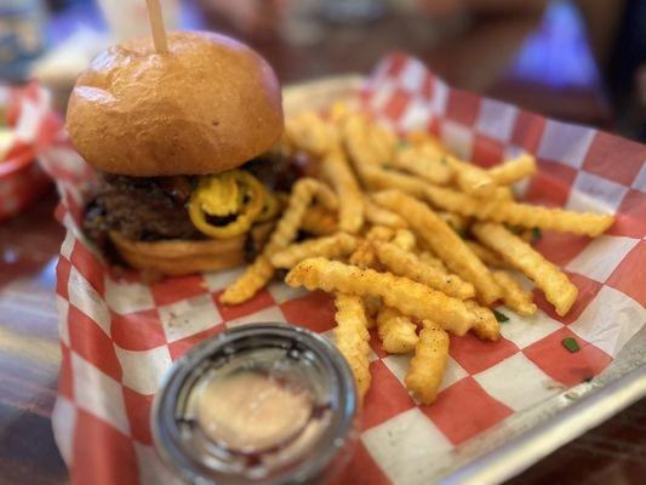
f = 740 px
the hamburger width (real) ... 0.114 metres
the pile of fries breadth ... 0.149 metres
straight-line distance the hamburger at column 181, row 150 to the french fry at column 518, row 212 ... 0.166 metres
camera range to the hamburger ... 0.343 metres
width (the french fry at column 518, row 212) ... 0.010 metres
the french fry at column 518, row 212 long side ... 0.091 metres
